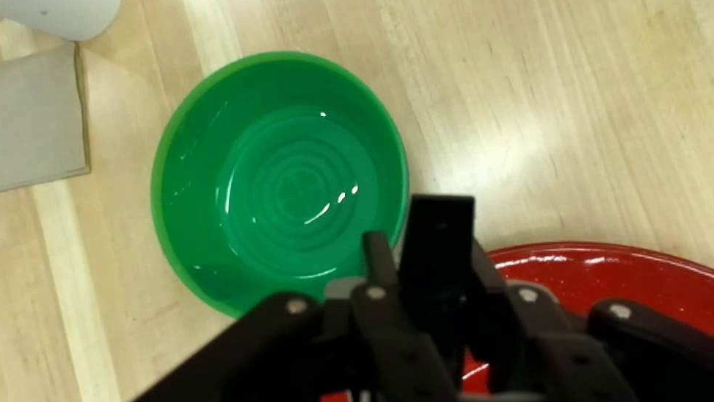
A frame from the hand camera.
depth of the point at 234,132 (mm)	276
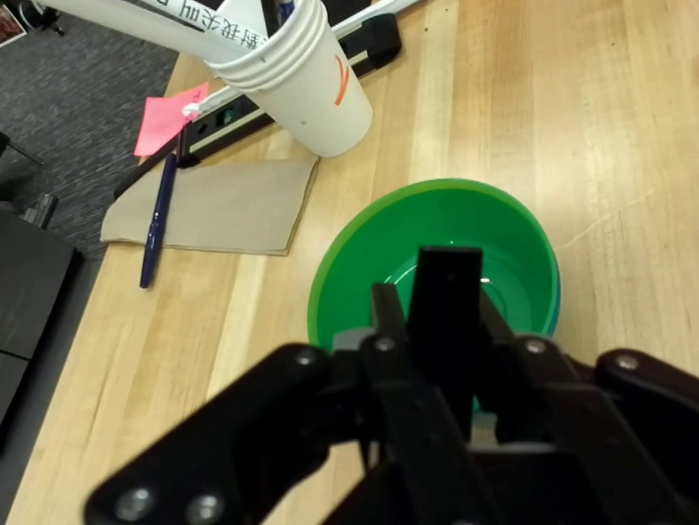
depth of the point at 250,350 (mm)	366
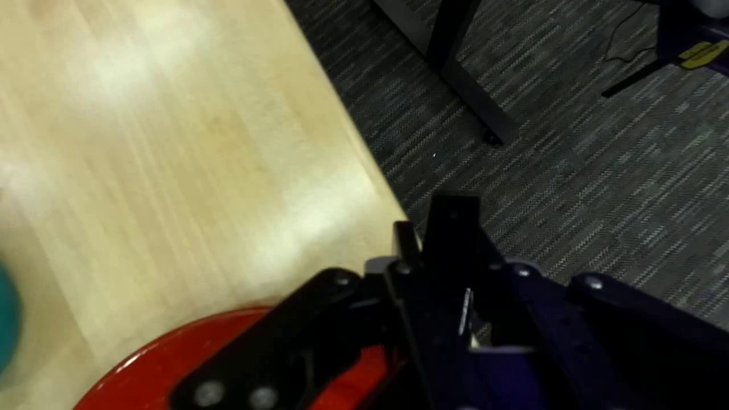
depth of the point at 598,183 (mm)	1261
